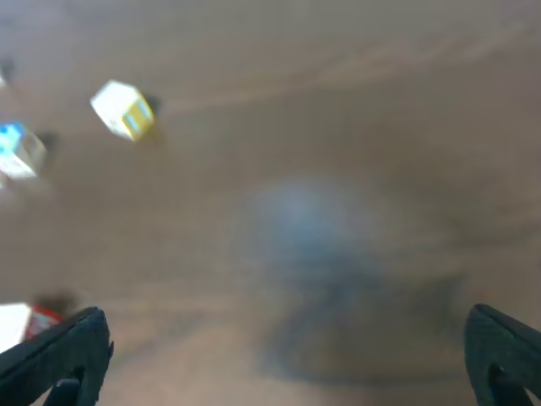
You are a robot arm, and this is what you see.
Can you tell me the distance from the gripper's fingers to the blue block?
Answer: 30.1 cm
